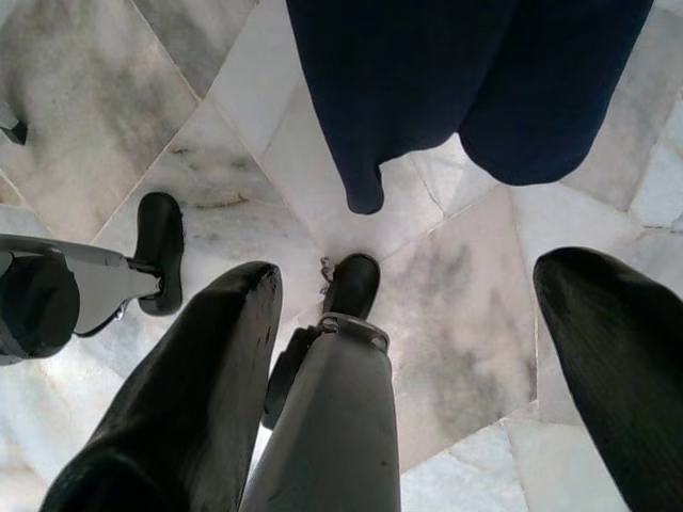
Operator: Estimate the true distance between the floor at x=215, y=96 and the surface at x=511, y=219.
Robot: 46.6 cm
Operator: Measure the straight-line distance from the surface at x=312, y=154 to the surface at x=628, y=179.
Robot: 45.3 cm
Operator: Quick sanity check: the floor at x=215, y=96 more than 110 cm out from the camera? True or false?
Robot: false
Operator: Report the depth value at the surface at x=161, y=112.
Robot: 63.8 cm
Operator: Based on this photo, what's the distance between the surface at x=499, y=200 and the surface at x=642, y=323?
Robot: 58.9 cm
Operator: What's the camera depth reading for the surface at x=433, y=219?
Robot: 63.0 cm
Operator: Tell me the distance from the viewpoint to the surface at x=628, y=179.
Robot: 61.2 cm
